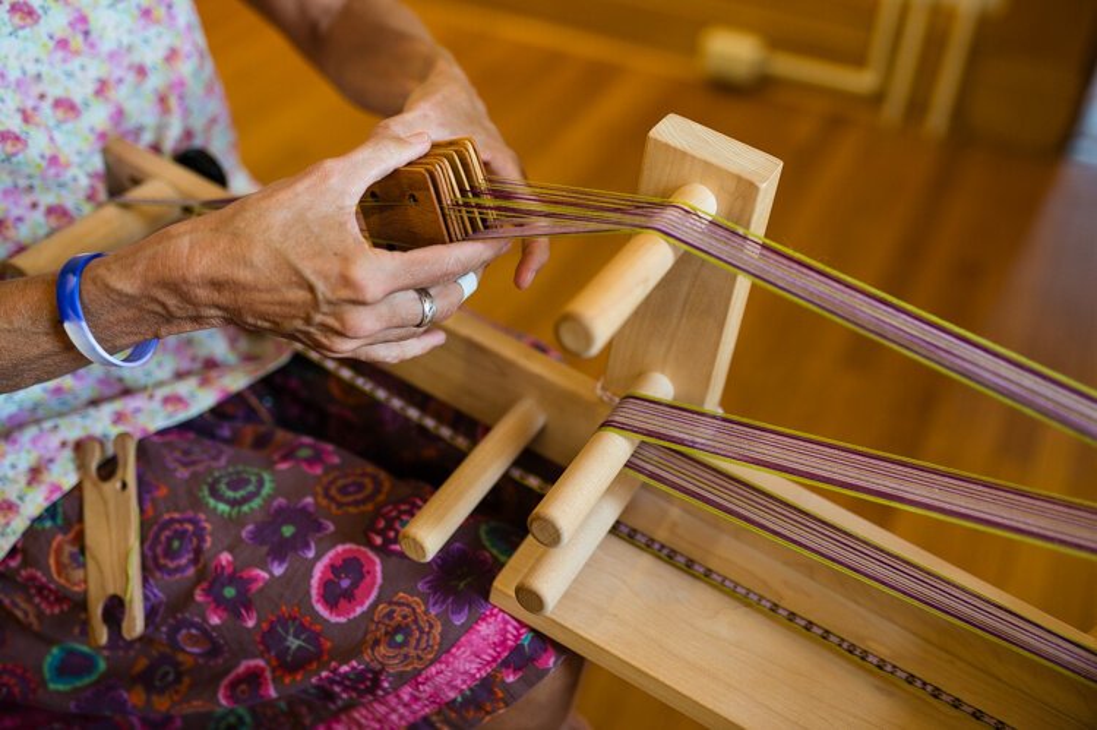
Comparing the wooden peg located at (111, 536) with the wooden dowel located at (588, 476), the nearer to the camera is the wooden dowel.
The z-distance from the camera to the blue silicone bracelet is 0.95 meters.
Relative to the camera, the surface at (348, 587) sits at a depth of 1.01 meters.
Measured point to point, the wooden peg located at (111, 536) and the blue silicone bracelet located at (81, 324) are 0.16 meters apart.
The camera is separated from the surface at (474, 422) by 1.13 meters.
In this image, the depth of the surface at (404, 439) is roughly 1.15 meters.
